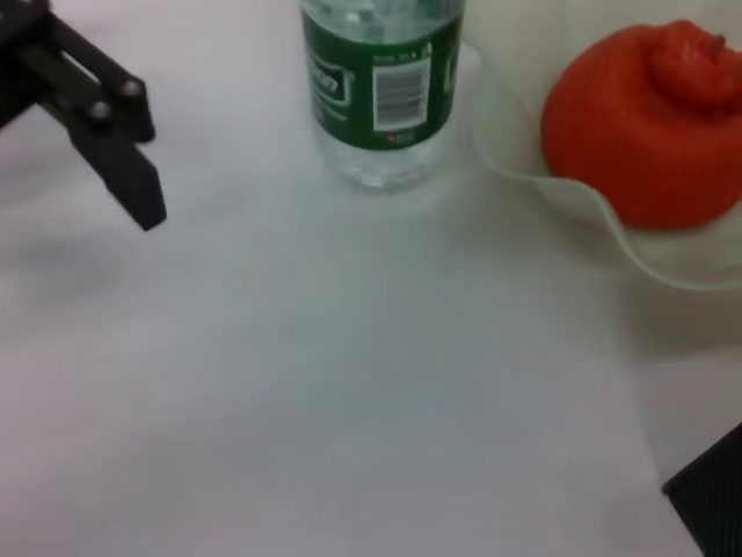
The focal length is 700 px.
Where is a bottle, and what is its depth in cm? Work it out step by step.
Location: (383, 81)
Opposite edges: (312, 95), (452, 95)
Span in the image = 452 - 312 = 140 px
Actual span ≈ 5.4 cm
Depth = focal length × actual span / span in the image = 700 × 5.4 / 140 = 27.0 cm
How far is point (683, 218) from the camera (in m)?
0.271
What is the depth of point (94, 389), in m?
0.258
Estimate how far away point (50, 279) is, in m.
0.283
